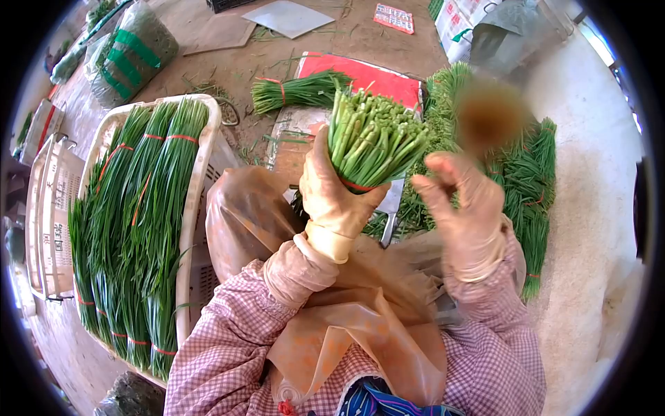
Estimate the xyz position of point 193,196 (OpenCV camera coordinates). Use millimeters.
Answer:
(-238, -24, 326)

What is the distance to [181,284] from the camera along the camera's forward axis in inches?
11.80

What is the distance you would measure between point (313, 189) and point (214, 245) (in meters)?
0.187

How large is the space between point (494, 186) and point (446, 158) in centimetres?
5.4

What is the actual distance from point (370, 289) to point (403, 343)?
0.407ft

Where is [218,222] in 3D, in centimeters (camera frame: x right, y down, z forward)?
(-15.6, 1.8, 28.0)

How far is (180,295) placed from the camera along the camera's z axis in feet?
0.979

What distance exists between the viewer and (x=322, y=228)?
10.20 inches

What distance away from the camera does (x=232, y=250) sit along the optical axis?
0.284m

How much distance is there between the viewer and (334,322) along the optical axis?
0.279 m

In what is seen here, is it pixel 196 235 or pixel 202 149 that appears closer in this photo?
pixel 202 149

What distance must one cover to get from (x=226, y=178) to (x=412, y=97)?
2.850 ft

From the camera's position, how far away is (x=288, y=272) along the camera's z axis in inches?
9.44

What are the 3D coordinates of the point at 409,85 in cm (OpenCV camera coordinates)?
(38.4, -57.9, 81.2)

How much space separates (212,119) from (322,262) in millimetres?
342

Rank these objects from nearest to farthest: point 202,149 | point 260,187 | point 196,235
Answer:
point 260,187 < point 202,149 < point 196,235

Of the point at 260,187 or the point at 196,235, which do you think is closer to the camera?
the point at 260,187

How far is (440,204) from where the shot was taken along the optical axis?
0.576 ft

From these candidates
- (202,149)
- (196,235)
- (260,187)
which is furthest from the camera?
(196,235)

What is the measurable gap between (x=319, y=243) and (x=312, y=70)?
2.721 ft

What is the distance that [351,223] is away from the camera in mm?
250

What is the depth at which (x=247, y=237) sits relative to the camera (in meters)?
0.282
